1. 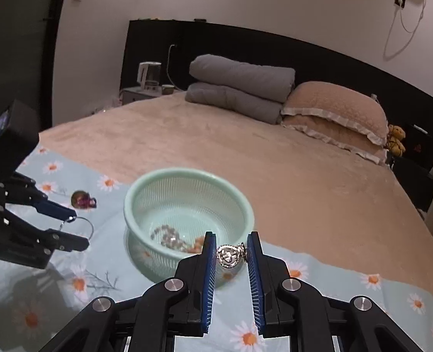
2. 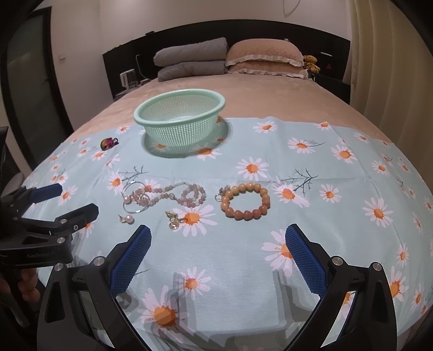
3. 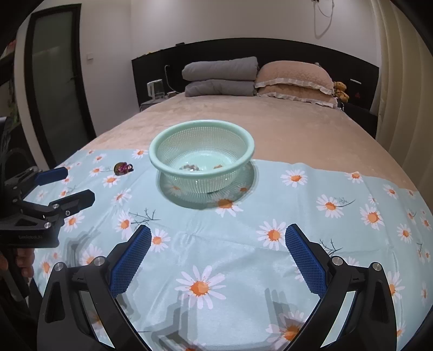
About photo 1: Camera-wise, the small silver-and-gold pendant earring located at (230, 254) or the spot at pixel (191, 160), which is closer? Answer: the small silver-and-gold pendant earring located at (230, 254)
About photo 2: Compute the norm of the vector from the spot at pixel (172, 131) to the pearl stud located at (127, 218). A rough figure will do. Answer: about 169 millimeters
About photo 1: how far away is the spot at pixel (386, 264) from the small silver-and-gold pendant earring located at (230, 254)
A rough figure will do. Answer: about 502 millimeters
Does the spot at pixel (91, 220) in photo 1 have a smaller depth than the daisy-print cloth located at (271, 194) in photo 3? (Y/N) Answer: N
